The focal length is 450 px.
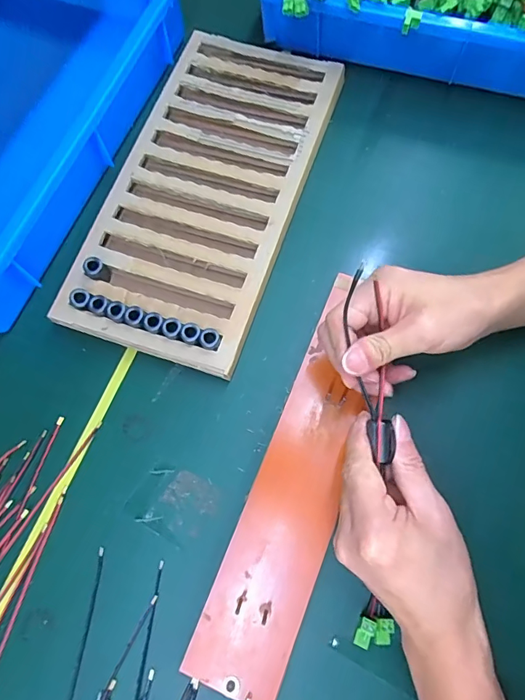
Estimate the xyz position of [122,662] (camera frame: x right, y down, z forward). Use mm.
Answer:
(-105, 235, 341)

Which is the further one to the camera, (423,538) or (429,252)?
(429,252)

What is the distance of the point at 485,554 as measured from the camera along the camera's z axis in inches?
14.34

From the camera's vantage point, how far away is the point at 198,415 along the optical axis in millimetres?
395

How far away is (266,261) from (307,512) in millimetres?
220

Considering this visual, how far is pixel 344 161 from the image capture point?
45.3 centimetres

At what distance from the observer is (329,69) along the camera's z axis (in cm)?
46.4

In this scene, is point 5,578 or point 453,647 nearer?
point 453,647

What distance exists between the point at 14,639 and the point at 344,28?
0.609 m

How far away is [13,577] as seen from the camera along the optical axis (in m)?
0.360

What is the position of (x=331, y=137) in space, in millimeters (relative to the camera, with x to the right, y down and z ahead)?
(71, -220, 460)

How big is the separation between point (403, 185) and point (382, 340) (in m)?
0.225

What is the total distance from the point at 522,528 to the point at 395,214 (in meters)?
0.303

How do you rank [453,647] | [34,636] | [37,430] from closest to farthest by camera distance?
[453,647] < [34,636] < [37,430]

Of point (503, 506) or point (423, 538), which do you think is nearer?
point (423, 538)

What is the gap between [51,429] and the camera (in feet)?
1.303

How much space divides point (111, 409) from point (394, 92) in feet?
1.438

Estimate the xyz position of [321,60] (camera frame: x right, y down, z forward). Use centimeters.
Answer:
(6.1, -30.1, 46.3)

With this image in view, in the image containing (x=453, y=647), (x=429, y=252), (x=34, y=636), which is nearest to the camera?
(x=453, y=647)

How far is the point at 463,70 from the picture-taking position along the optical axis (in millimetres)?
443

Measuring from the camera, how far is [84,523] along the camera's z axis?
0.372 meters

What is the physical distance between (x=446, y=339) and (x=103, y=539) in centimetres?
30.8

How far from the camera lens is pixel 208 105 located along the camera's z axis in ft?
1.507
